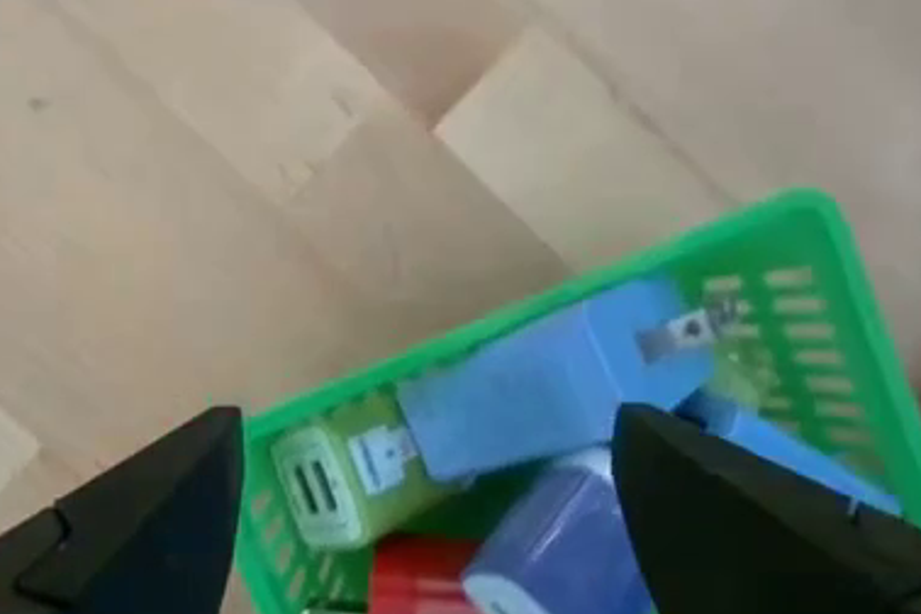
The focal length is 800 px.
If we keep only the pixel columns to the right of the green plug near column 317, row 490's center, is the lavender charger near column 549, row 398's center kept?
Yes

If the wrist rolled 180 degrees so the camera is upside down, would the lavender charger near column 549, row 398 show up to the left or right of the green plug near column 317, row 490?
Left

